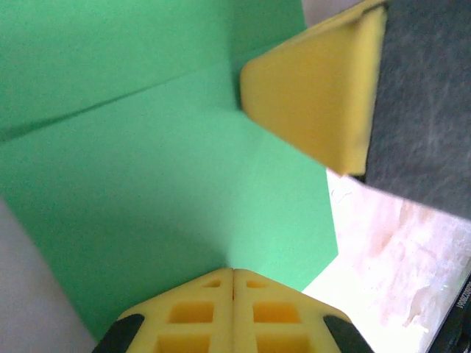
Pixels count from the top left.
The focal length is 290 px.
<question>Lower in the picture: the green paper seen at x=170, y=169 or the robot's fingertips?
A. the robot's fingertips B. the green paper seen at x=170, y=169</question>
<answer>A</answer>
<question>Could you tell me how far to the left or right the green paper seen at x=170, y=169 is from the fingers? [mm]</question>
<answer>Left: 17 millimetres</answer>
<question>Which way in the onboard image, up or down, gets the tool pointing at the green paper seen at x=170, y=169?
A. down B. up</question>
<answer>B</answer>
